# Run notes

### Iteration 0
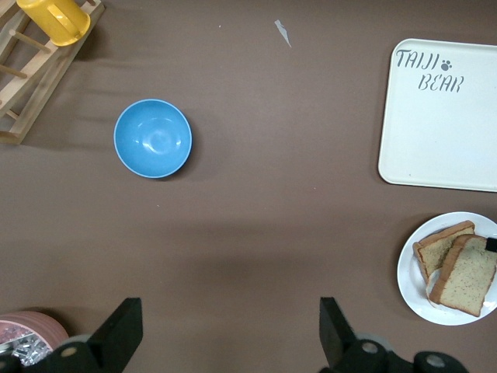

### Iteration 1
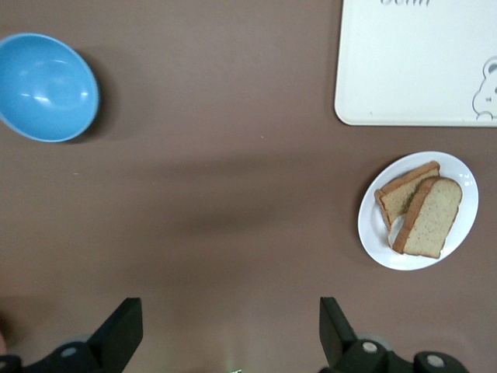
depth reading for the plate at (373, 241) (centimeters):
53.5
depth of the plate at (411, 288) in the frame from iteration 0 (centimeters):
57.4
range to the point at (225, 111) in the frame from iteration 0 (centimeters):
56.7
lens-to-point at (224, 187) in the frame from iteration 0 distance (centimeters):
58.0
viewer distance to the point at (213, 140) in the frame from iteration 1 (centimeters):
48.4
